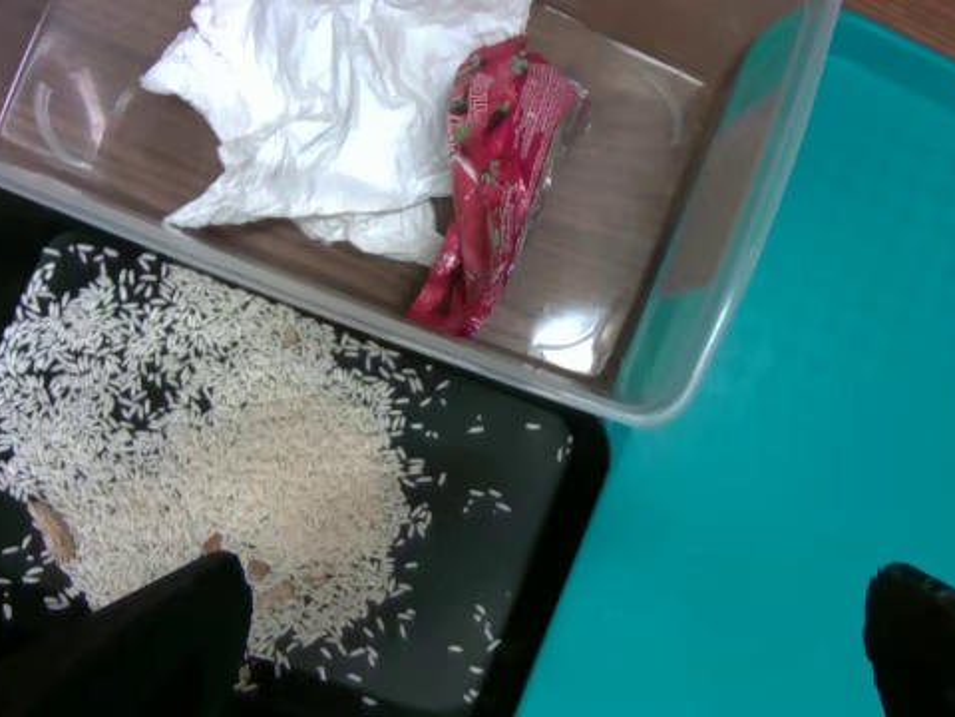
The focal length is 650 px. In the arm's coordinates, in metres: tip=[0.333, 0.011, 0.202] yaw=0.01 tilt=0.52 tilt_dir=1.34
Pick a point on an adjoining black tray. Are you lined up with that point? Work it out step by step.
Adjoining black tray: at (494, 558)
Spot straight below the gripper: (498, 451)
Error right in the picture ≈ 0.000 m
Error up in the picture ≈ -0.049 m
Picture right, in the arm's axes = (cos(yaw), sin(yaw)) = (cos(0.01), sin(0.01)) = (1.000, 0.010)
Picture up, in the arm's axes = (-sin(yaw), cos(yaw)) = (-0.010, 1.000)
Move = error right × picture right + error up × picture up = 0.000 × (1.000, 0.010) + (-0.049) × (-0.010, 1.000) = (0.000, -0.049) m
Target = tip + move = (0.333, 0.011) + (0.000, -0.049) = (0.333, -0.038) m
Length of the move = √(0.000² + (-0.049)²) = 0.049 m
Lined up (within 0.02 m)? 0.049 ≥ 0.02, so no
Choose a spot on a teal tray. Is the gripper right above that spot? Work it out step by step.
Teal tray: at (938, 425)
Spot straight below the gripper: (498, 451)
Error right in the picture ≈ 0.222 m
Error up in the picture ≈ 0.013 m
Picture right, in the arm's axes = (cos(yaw), sin(yaw)) = (cos(0.01), sin(0.01)) = (1.000, 0.010)
Picture up, in the arm's axes = (-sin(yaw), cos(yaw)) = (-0.010, 1.000)
Move = error right × picture right + error up × picture up = 0.222 × (1.000, 0.010) + 0.013 × (-0.010, 1.000) = (0.222, 0.015) m
Target = tip + move = (0.333, 0.011) + (0.222, 0.015) = (0.555, 0.026) m
Length of the move = √(0.222² + 0.015²) = 0.223 m
Lined up (within 0.02 m)? 0.223 ≥ 0.02, so no
